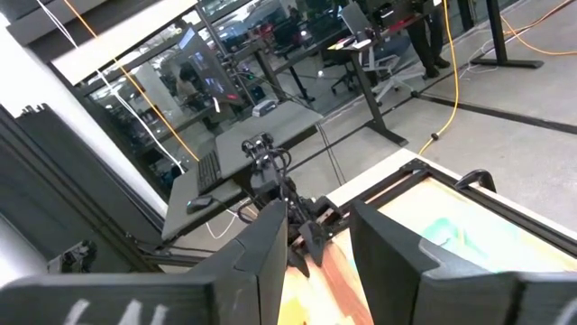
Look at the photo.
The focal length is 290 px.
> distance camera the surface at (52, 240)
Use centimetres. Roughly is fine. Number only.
251
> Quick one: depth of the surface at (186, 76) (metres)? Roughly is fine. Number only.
3.61
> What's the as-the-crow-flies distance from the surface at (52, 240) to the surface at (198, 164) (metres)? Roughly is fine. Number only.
1.90
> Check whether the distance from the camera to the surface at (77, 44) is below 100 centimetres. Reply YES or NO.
NO
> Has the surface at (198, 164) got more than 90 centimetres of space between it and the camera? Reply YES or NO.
YES
